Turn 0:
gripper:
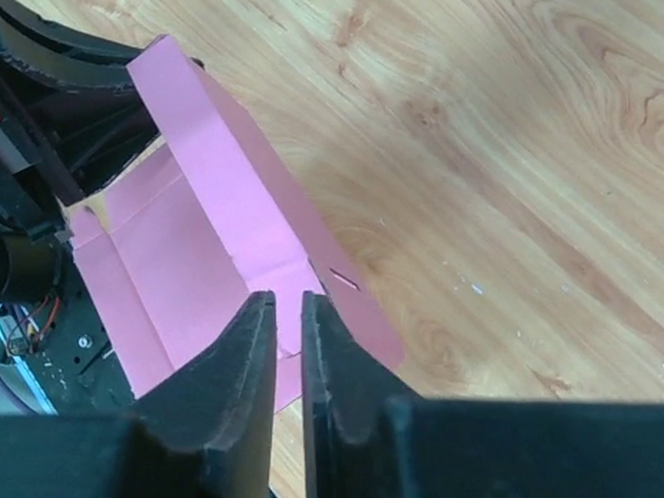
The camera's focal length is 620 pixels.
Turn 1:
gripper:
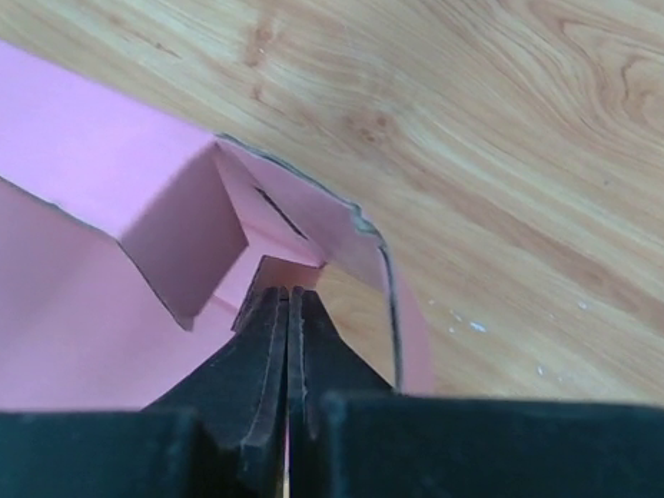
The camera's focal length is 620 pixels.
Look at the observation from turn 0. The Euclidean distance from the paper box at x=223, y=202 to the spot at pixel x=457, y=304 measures 0.24 meters.
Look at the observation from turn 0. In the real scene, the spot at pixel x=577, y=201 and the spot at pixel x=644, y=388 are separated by 0.12 meters, point to point.
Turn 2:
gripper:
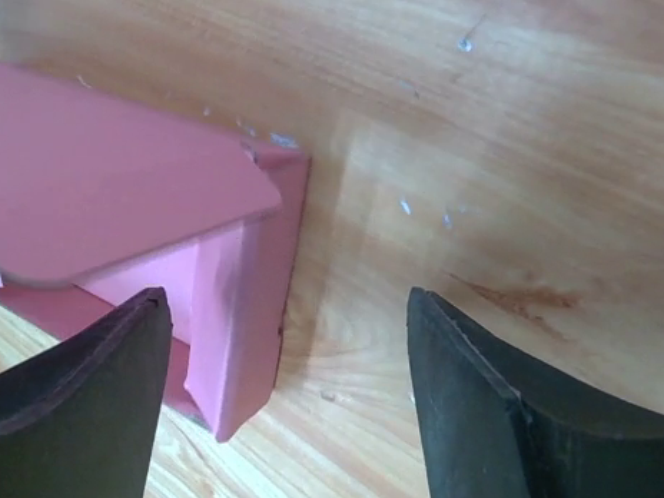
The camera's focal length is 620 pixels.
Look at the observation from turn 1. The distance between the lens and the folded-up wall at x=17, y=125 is 0.10 meters.
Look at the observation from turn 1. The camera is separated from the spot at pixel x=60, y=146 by 0.09 meters.
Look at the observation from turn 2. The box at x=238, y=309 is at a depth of 0.16 meters.
